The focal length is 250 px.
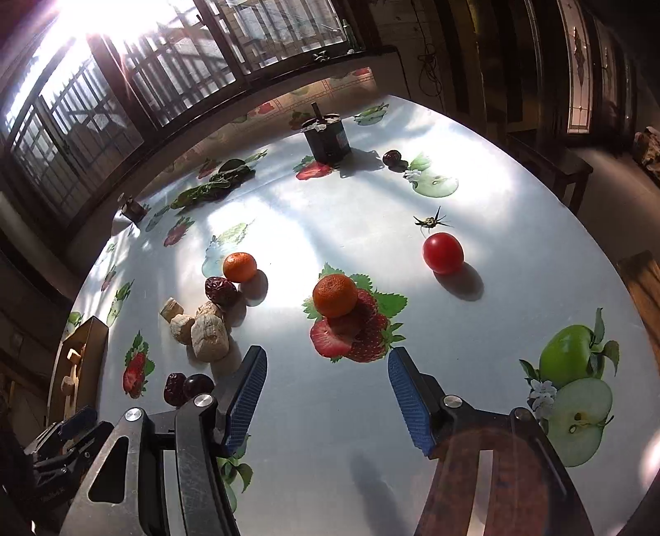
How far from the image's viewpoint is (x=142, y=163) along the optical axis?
1008 millimetres

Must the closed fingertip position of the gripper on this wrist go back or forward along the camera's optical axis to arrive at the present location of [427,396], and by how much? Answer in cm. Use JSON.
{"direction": "back", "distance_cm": 5.2}

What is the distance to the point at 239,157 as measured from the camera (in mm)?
508

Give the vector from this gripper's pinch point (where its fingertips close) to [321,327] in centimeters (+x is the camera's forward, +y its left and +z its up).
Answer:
(5.7, 0.5, 0.4)

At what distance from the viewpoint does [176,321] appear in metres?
0.21

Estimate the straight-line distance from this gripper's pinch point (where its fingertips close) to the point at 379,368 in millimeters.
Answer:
45

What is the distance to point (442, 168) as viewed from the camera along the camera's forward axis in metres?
0.23

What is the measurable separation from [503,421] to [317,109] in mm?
391

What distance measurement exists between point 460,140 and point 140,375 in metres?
0.45

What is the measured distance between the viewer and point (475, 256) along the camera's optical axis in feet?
0.57

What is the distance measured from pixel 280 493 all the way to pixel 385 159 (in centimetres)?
34.3

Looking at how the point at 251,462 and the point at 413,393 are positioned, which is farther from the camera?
the point at 251,462

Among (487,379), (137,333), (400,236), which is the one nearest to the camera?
(487,379)

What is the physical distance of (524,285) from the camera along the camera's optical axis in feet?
0.47

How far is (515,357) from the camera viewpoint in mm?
123

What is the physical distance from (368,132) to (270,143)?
0.784 ft

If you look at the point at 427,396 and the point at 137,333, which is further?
the point at 137,333

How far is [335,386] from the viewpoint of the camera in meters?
0.16

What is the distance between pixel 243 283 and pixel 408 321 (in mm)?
162

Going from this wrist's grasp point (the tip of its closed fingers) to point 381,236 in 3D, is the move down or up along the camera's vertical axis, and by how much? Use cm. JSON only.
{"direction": "up", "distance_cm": 7.9}

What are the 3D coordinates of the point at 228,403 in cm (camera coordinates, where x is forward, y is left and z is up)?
(7.4, 3.3, -4.0)

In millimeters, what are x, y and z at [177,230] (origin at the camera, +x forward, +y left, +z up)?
(390, 265, 97)

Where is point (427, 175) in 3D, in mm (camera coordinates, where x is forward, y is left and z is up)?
(246, -113, 122)

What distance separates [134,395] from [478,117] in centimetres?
146.9

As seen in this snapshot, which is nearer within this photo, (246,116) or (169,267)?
(169,267)

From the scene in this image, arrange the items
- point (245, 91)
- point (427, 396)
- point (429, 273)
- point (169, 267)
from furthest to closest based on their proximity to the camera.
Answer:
point (245, 91) > point (169, 267) > point (429, 273) > point (427, 396)

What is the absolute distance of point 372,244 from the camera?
218mm
